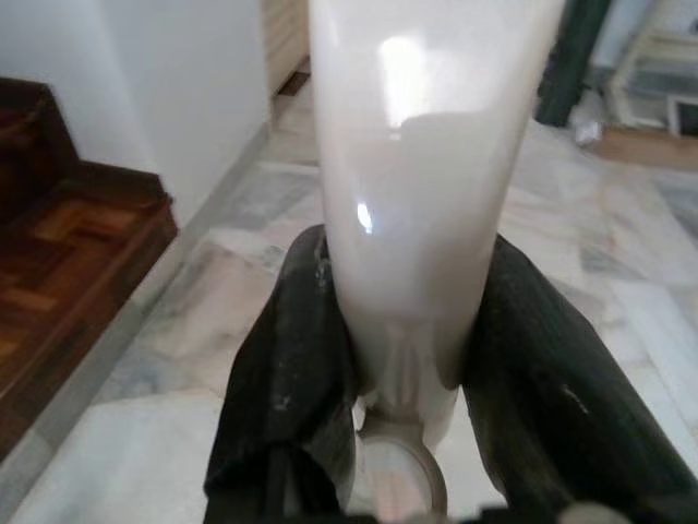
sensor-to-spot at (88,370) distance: 82.7 centimeters
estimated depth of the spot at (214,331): 95.0 centimeters
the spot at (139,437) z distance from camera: 80.8 centimeters
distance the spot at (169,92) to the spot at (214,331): 50.5 centimeters
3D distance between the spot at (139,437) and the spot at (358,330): 89.9 centimeters
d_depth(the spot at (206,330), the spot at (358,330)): 88.8 centimeters
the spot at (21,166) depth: 86.5 centimeters
